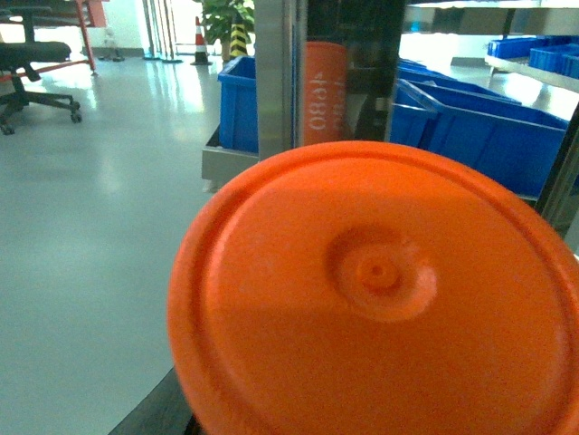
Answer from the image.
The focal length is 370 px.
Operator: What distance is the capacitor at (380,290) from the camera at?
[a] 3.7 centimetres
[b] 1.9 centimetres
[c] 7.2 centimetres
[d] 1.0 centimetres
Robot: [c]
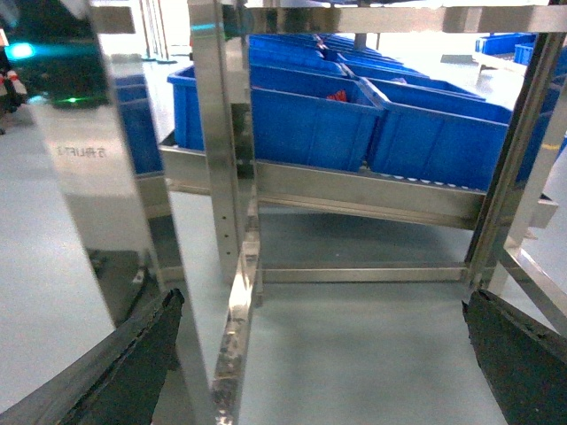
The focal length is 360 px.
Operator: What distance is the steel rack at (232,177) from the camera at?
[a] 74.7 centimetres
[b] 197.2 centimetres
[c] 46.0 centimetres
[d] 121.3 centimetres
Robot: [a]
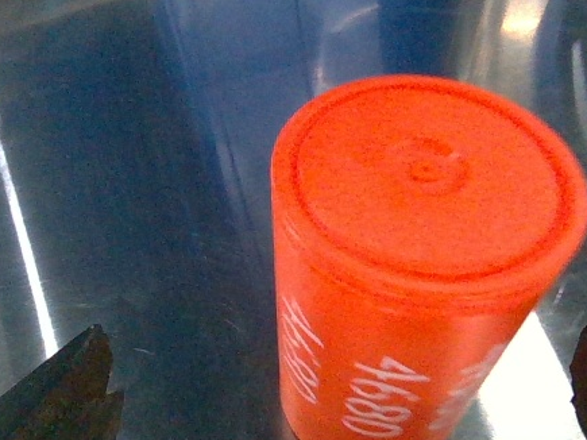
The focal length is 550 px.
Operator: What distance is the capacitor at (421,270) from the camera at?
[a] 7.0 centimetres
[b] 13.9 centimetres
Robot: [a]
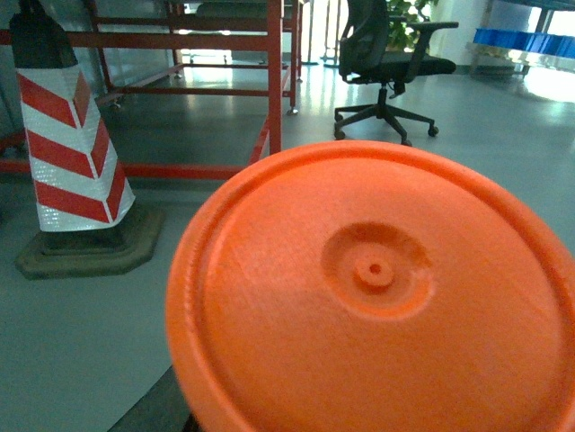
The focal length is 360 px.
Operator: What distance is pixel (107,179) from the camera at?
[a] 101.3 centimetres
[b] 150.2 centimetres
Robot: [a]
